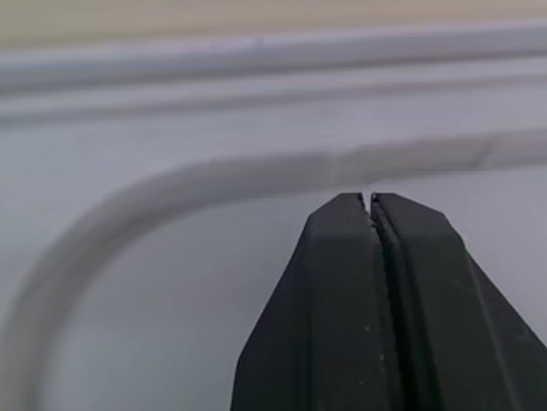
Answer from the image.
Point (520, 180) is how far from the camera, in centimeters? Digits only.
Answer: 11.7
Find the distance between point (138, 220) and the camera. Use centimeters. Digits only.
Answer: 10.4
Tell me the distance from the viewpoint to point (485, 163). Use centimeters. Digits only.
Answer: 11.6
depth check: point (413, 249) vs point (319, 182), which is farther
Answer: point (319, 182)
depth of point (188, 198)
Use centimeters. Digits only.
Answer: 10.6
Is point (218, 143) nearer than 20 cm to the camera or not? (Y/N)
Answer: Y.
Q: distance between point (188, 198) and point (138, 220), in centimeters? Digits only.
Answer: 0.8
